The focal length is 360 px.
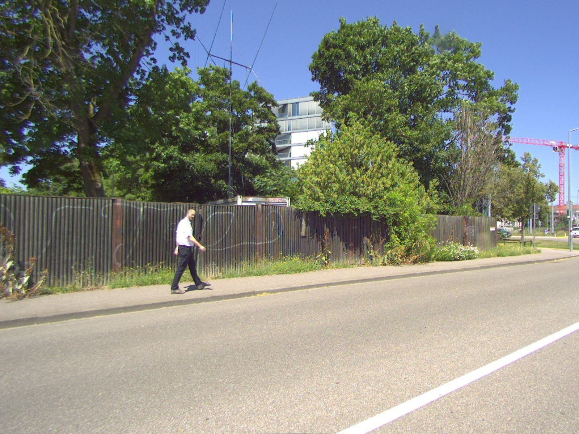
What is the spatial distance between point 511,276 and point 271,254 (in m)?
7.39

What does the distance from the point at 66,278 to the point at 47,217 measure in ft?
4.50

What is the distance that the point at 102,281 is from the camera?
8.53 meters

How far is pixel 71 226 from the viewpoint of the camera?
8363 mm

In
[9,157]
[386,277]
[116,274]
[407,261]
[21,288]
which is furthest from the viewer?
[9,157]

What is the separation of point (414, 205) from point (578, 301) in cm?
1060

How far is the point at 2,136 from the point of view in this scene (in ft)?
46.8

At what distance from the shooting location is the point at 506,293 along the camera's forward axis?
25.9ft

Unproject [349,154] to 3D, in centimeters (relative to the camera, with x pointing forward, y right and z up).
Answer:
(1827, 311, 306)

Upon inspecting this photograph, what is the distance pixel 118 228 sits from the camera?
8.90 meters

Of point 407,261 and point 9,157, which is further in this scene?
point 9,157

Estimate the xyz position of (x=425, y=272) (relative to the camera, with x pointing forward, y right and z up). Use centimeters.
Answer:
(1143, 442, -175)

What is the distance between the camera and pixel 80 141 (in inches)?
645

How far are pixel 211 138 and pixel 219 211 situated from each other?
65.0 feet

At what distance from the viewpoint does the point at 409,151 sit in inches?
846

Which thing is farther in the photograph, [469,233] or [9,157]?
[469,233]

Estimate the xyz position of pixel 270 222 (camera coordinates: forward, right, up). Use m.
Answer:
(11.40, -0.60, -0.19)

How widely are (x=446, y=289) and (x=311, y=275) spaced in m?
3.57

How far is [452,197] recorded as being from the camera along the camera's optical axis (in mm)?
20639

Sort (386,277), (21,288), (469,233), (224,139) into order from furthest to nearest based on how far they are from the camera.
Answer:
(224,139) > (469,233) > (386,277) > (21,288)

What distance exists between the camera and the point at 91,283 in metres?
8.43

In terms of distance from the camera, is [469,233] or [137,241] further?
[469,233]

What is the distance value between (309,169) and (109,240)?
35.3 feet
